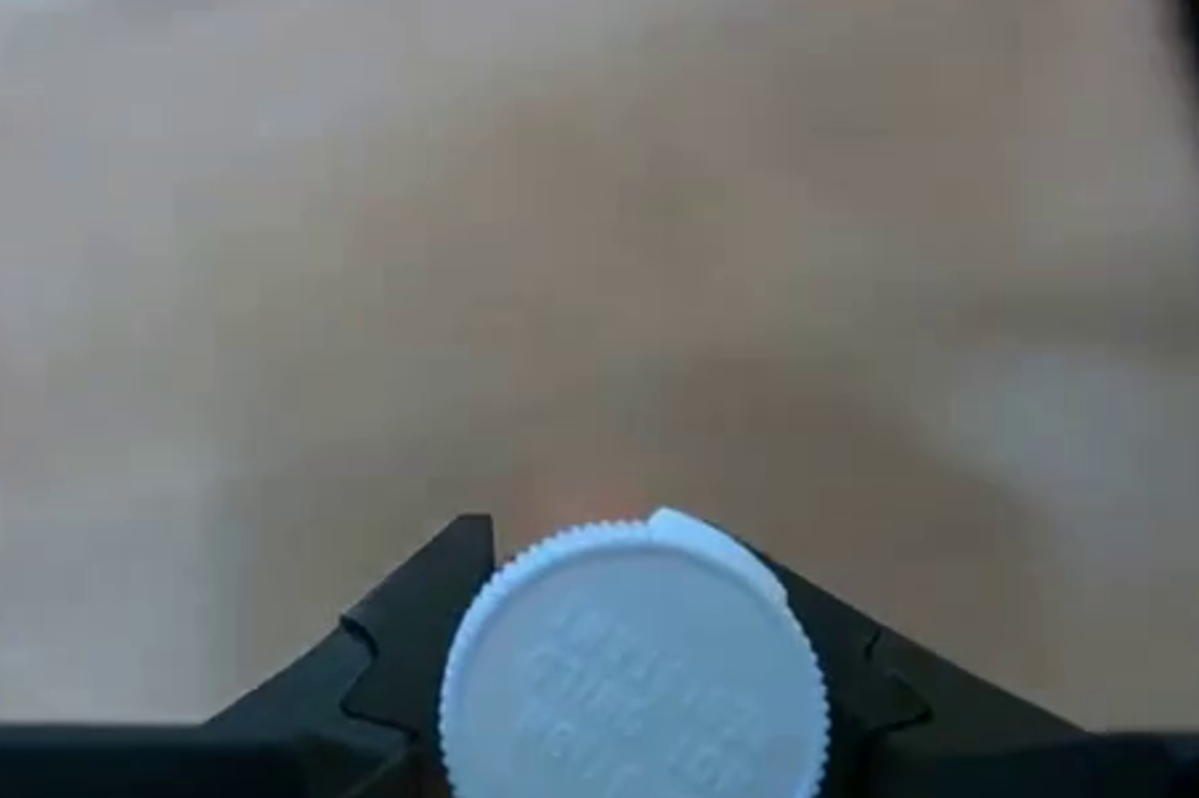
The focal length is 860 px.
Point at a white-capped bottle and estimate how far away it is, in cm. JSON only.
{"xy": [632, 703], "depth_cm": 5.6}
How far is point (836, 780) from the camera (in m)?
0.064
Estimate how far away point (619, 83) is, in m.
0.123
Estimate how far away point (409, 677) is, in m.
0.065
